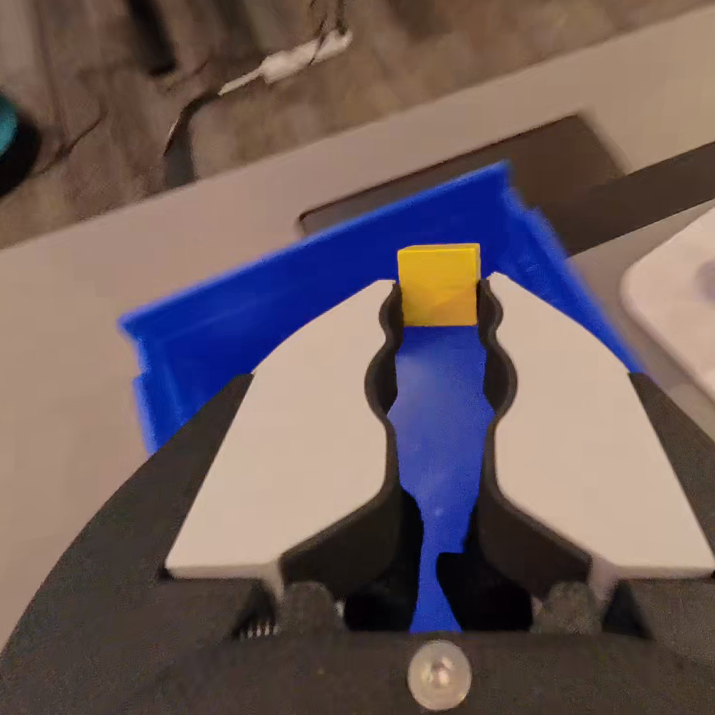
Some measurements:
which is nearer, the yellow cube at x=438, y=284 or the blue box at x=254, y=312 the yellow cube
Report the depth value at the grey table at x=26, y=377. Say it as you would aloud. thirty-nine centimetres
What is the distance between the camera and the spot at x=179, y=59? Say it as you would aloud. one hundred fifty-five centimetres
How far is the spot at x=256, y=440 from me, looking through this camera? Say it as you would aloud. eight centimetres
Say which is nearer to the lens: the spot at x=164, y=229 or the spot at x=423, y=426. the spot at x=423, y=426
